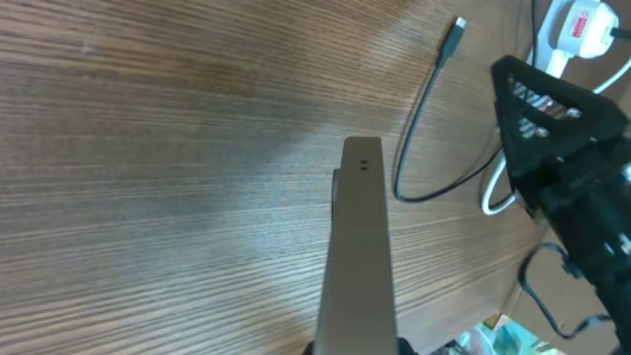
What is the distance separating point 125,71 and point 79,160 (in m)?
0.046

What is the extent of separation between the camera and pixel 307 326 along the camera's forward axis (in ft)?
1.385

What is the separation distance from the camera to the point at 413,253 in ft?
1.627

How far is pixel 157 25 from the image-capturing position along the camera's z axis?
0.215 metres

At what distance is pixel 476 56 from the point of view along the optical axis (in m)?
0.396

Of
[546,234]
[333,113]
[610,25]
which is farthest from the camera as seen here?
[546,234]

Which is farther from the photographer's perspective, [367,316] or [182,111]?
[182,111]

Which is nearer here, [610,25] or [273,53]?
[273,53]

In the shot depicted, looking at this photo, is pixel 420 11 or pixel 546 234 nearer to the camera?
pixel 420 11

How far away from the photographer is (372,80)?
0.322 meters

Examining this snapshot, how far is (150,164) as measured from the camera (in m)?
0.244

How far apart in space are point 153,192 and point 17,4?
0.339 ft

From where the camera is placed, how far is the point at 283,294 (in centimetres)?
37.2

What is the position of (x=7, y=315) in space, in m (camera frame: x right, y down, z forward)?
(-0.150, 0.068, 0.232)

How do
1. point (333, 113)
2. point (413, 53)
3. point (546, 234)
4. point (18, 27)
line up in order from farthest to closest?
point (546, 234), point (413, 53), point (333, 113), point (18, 27)

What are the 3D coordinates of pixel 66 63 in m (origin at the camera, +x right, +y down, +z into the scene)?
(-0.102, -0.047, 0.199)

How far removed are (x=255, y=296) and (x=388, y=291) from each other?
11.63 inches

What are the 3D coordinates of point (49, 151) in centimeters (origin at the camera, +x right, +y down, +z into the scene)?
(-11.6, -1.1, 21.0)

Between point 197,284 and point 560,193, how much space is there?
237 mm

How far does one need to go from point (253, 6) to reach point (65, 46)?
0.090 metres

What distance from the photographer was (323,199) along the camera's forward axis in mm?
349

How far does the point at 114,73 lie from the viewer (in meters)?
0.212

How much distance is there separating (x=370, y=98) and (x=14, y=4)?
21.3cm
